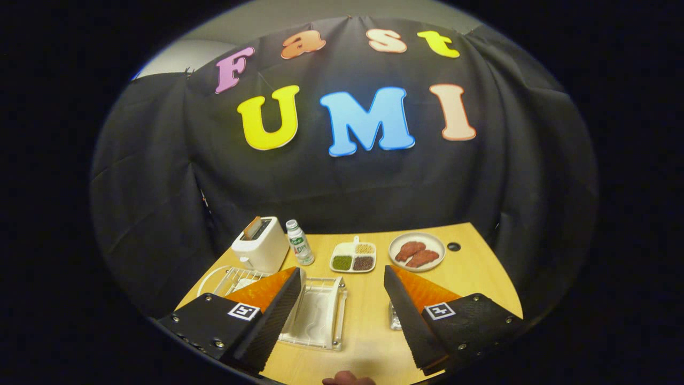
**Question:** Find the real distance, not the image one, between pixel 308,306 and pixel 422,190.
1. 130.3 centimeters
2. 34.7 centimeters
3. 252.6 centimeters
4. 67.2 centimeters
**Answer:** 4

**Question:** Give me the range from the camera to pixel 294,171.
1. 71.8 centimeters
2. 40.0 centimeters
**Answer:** 1

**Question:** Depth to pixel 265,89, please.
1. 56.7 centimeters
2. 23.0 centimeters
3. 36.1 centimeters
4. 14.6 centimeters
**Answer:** 1

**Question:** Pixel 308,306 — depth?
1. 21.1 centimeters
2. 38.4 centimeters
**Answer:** 2

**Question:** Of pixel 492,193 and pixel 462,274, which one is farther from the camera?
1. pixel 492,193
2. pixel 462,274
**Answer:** 1

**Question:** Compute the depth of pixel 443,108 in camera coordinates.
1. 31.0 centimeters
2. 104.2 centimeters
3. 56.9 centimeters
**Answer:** 3

